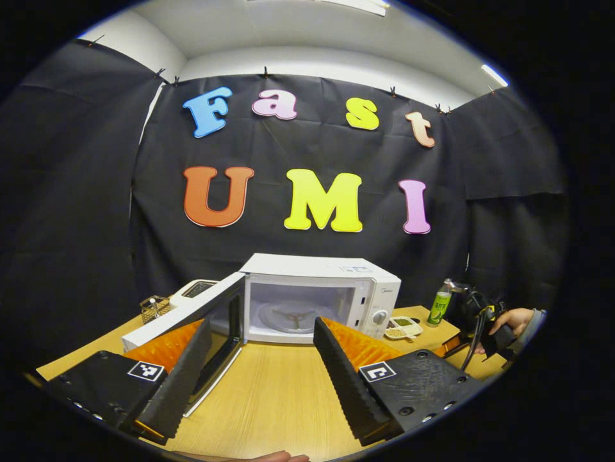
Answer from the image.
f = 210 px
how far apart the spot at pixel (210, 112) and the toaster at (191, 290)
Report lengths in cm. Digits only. 91.7
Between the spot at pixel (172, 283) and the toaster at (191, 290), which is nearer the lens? toaster at (191, 290)
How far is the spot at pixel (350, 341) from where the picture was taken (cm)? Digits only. 11.0
